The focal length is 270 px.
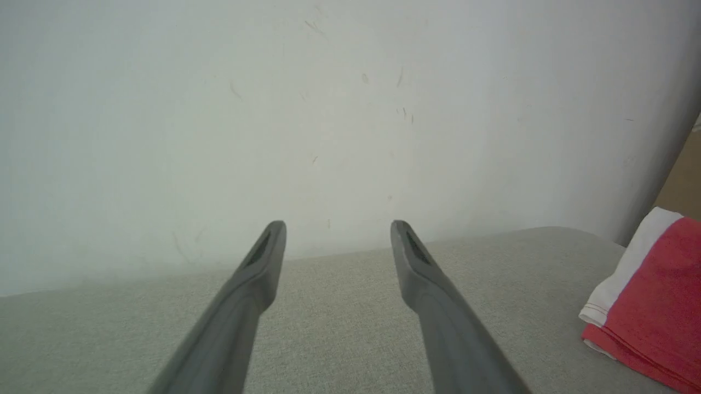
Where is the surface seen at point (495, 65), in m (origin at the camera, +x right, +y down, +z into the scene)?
(0.271, -0.273, 0.499)

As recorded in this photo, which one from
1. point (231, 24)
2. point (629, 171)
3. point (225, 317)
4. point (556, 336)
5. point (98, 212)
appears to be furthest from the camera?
point (629, 171)

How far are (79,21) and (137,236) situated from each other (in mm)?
308

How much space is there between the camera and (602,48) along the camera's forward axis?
21.81 inches

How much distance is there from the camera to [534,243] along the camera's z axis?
0.468 meters

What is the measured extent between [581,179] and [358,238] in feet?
2.079

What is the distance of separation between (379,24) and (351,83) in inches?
3.81

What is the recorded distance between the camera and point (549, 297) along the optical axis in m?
0.321

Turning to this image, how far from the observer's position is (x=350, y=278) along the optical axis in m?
0.352

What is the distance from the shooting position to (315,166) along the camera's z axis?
18.80 inches

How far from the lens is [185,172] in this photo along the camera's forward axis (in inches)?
16.53

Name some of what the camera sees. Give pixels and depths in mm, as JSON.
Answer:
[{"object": "white wall", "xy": [328, 110], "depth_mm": 446}]

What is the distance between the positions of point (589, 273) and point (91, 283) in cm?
79.8

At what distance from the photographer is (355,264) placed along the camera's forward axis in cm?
38.8

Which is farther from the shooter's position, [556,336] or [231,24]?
[231,24]

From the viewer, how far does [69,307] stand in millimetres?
284

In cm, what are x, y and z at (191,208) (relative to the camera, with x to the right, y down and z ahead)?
(-26.6, -0.2, 44.4)

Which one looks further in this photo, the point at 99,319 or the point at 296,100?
the point at 296,100
